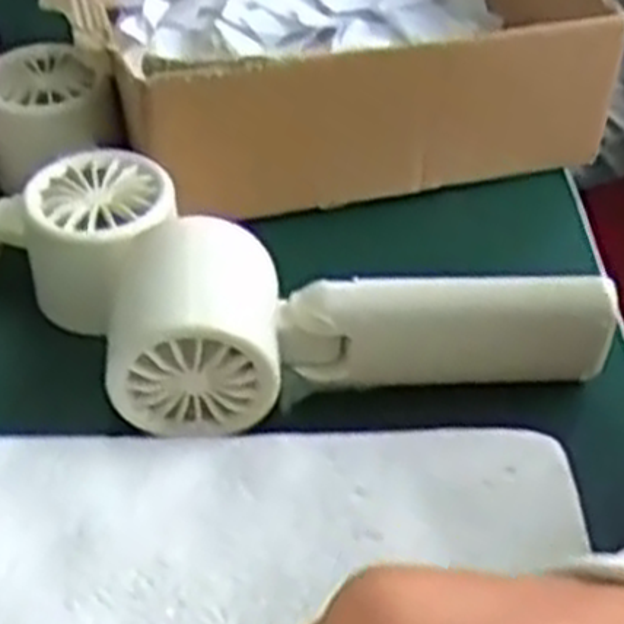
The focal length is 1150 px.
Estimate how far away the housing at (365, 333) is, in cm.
38.9
